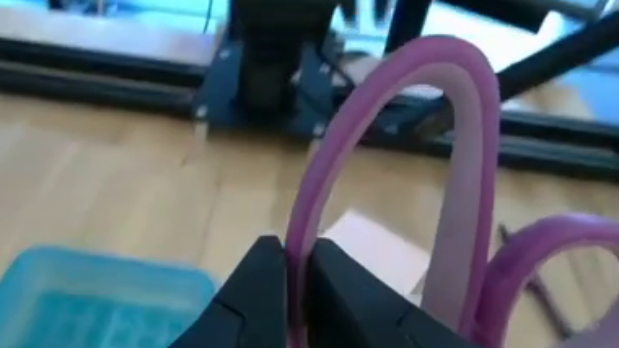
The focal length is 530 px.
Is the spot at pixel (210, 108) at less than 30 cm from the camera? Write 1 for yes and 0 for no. 0
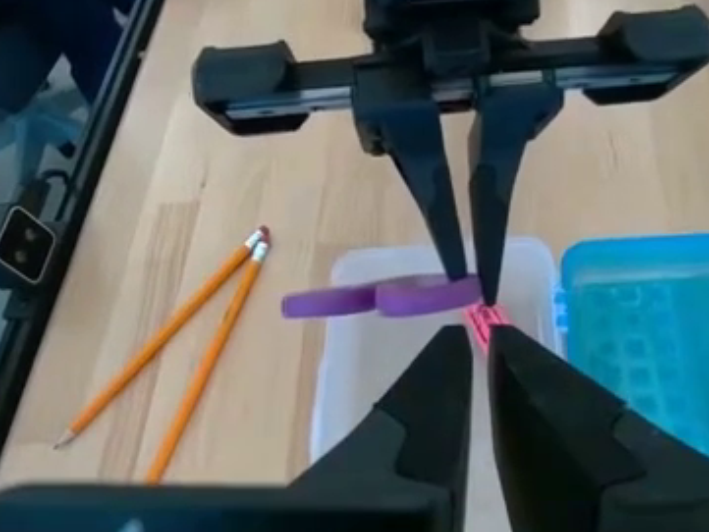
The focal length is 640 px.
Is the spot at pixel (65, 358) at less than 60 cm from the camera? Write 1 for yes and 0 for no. 1
